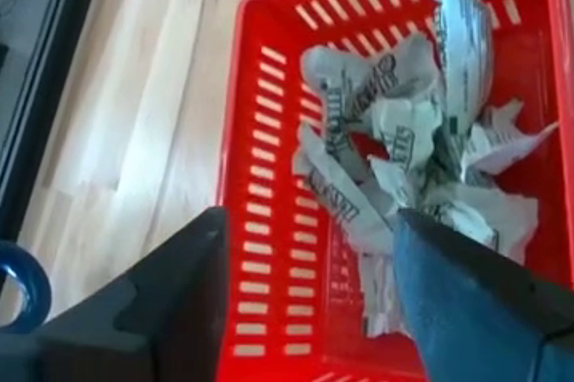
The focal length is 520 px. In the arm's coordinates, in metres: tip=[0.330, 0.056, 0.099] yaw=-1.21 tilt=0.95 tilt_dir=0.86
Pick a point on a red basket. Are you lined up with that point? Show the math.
Red basket: pixel (305, 369)
Spot straight below the gripper: (449, 293)
Offset right in the picture ≈ -0.054 m
Offset up in the picture ≈ -0.024 m
Picture right, in the arm's axes = (cos(yaw), sin(yaw)) = (cos(-1.21), sin(-1.21)) = (0.353, -0.936)
Picture up, in the arm's axes = (-sin(yaw), cos(yaw)) = (0.936, 0.353)
Move = offset right · picture right + offset up · picture up = -0.054 · (0.353, -0.936) + (-0.024) · (0.936, 0.353) = (-0.042, 0.042) m
Goal = tip + move = (0.330, 0.056) + (-0.042, 0.042) = (0.288, 0.098) m
Length of the move = √((-0.042)² + 0.042²) = 0.059 m
Lined up (within 0.02 m)? 0.059 ≥ 0.02, so no
